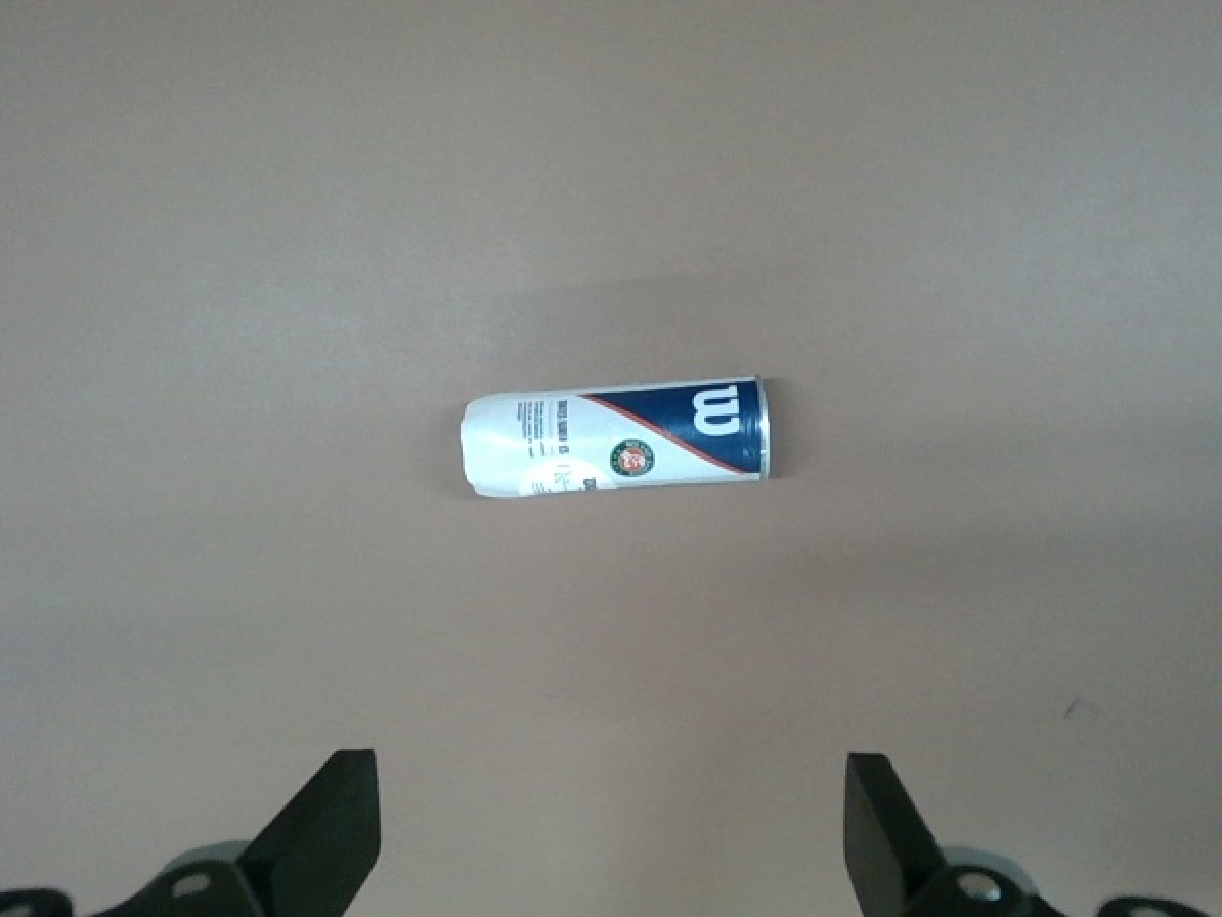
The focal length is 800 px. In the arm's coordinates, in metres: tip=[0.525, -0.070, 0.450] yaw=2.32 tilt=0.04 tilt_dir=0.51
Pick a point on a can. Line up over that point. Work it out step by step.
Can: at (606, 439)
Spot straight below the gripper: (654, 506)
Gap right in the image: about -0.030 m
Gap up in the image: about 0.056 m
Image right, in the arm's axes = (cos(yaw), sin(yaw)) = (cos(2.32), sin(2.32)) = (-0.681, 0.732)
Image up, in the arm's axes = (-sin(yaw), cos(yaw)) = (-0.732, -0.681)
Move = gap right * image right + gap up * image up = -0.030 * (-0.681, 0.732) + 0.056 * (-0.732, -0.681) = (-0.021, -0.060) m
New position = tip + move = (0.525, -0.070) + (-0.021, -0.060) = (0.504, -0.130) m
Length of the move = sqrt((-0.021)^2 + (-0.060)^2) = 0.064 m
Lined up before the move (within 0.02 m)? 0.064 >= 0.02, so no
